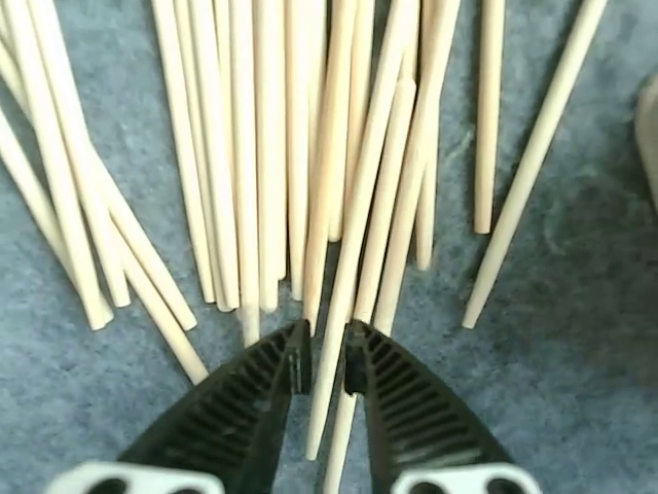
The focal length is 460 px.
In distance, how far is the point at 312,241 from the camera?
139 millimetres

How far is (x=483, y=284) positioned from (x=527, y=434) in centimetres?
6.2

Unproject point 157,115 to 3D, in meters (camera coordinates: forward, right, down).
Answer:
(0.133, -0.052, -0.038)

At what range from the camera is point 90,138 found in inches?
5.29

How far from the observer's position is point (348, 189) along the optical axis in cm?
13.7

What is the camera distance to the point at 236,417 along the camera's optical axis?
0.296 feet

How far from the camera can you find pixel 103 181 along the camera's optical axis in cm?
13.3

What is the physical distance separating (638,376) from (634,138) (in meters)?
0.081

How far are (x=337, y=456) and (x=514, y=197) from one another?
0.350 feet

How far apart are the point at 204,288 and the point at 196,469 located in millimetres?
74

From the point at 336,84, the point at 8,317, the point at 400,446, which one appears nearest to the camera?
the point at 400,446

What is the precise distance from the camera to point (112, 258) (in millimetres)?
134

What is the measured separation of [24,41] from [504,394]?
176mm

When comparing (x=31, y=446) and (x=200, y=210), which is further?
(x=31, y=446)

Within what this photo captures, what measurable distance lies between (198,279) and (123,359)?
39 mm

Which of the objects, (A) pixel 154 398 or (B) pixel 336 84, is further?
(A) pixel 154 398

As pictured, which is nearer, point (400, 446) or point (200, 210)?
point (400, 446)

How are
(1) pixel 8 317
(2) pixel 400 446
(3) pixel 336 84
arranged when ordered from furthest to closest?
1. (1) pixel 8 317
2. (3) pixel 336 84
3. (2) pixel 400 446

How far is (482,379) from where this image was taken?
0.522ft

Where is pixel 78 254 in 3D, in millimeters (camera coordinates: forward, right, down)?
(131, -74, 2)

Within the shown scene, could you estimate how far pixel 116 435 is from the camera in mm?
162

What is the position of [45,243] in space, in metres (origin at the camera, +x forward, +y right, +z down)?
(0.142, -0.090, -0.001)

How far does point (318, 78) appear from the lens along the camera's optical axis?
127 mm
